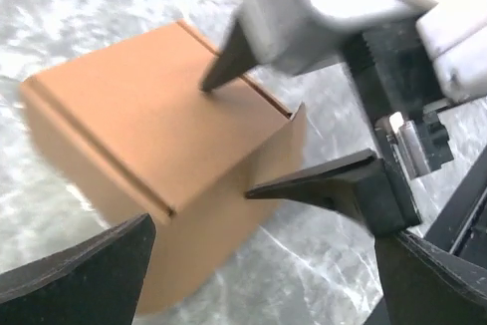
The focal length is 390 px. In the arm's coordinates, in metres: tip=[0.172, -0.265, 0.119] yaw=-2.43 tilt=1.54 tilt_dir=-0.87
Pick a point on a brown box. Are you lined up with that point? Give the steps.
Brown box: at (121, 117)
Going straight down, the gripper lands at: (196, 309)
Gap right in the picture ~ -0.065 m
Gap up in the picture ~ 0.067 m
Picture right, in the arm's axes = (cos(yaw), sin(yaw)) = (cos(-2.43), sin(-2.43)) = (-0.757, -0.653)
Picture up, in the arm's axes = (-sin(yaw), cos(yaw)) = (0.653, -0.757)
Move = gap right * picture right + gap up * picture up = -0.065 * (-0.757, -0.653) + 0.067 * (0.653, -0.757) = (0.093, -0.008) m
New position = tip + move = (0.172, -0.265) + (0.093, -0.008) = (0.265, -0.273) m
Distance to move = sqrt(0.093**2 + (-0.008)**2) = 0.093 m
Lined up (within 0.02 m)? 0.093 >= 0.02, so no
